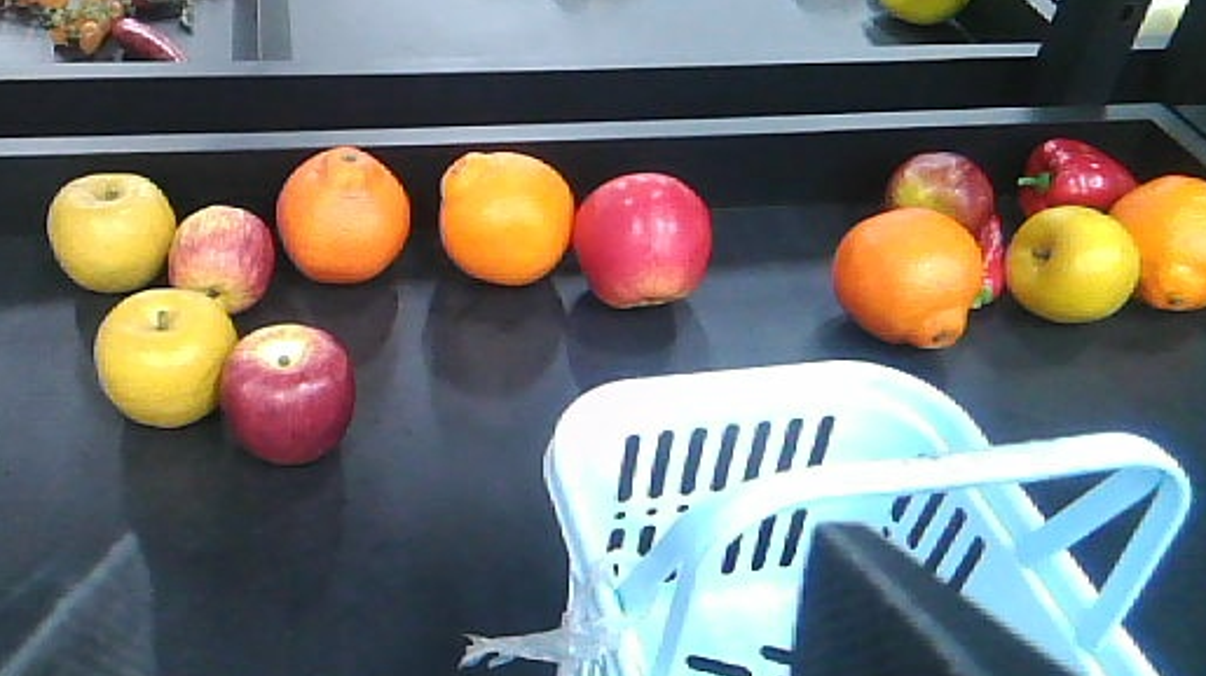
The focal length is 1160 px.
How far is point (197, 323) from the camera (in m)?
0.672
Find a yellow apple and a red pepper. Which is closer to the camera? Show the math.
Yellow apple: pixel (113, 223), depth ≈ 74.4 cm
Red pepper: pixel (1071, 171), depth ≈ 85.8 cm
Depths: 74.4 < 85.8
Closer to the camera: yellow apple
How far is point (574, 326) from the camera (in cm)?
79.0
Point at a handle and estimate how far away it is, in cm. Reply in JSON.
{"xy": [1139, 468], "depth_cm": 40.9}
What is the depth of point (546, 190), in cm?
78.0
